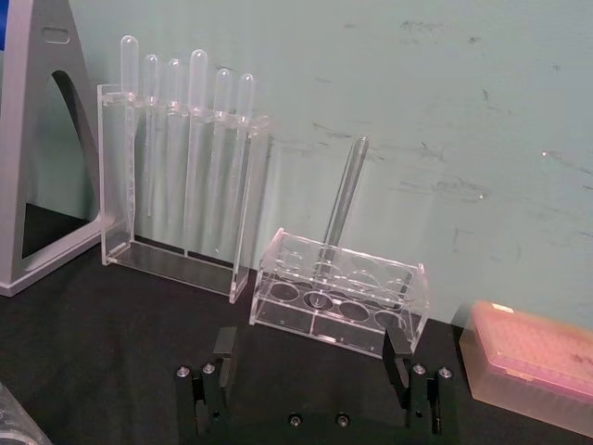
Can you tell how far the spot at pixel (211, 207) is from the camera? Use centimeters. 42.8 cm
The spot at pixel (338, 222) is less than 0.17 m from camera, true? no
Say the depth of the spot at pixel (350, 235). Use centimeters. 40.1 cm
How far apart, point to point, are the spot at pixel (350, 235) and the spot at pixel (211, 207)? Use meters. 0.164 m
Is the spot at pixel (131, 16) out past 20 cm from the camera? yes
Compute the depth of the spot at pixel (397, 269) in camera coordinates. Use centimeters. 39.4 cm
